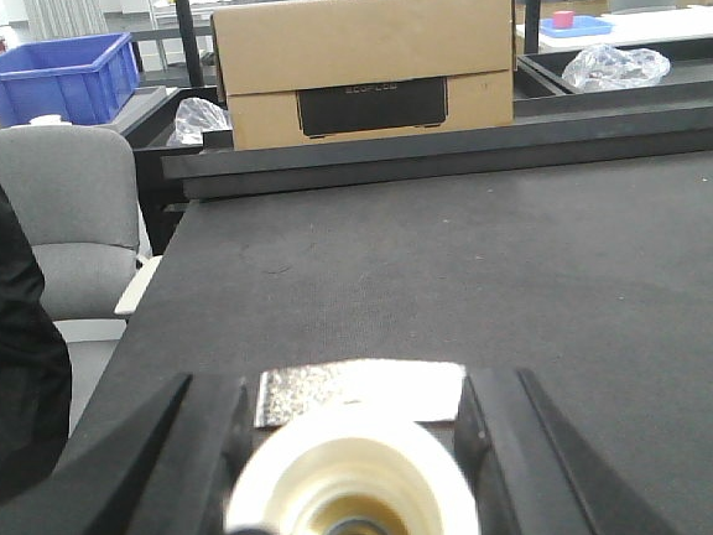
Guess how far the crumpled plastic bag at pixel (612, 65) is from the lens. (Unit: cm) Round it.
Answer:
172
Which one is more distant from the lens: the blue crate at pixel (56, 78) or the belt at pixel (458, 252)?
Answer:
blue crate
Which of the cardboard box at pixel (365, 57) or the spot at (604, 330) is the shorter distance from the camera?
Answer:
spot at (604, 330)
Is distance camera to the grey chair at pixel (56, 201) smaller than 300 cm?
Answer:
yes
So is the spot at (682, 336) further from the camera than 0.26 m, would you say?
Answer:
yes
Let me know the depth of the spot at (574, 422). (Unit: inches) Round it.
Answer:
21
